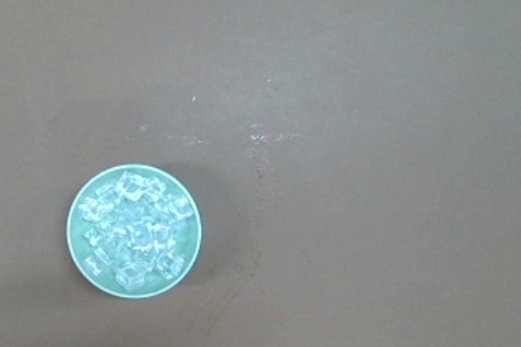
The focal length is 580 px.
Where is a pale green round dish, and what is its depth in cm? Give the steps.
Location: (81, 257)
Edge pixels: (66, 231), (201, 231)
Span in pixels = 201 - 66 = 135 px
Real span ~ 13.6 cm
Distance = focal length * real span / span in pixels = 580 * 13.6 / 135 = 58.4 cm
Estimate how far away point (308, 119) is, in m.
0.612
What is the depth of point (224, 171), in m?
0.621
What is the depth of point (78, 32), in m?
0.606
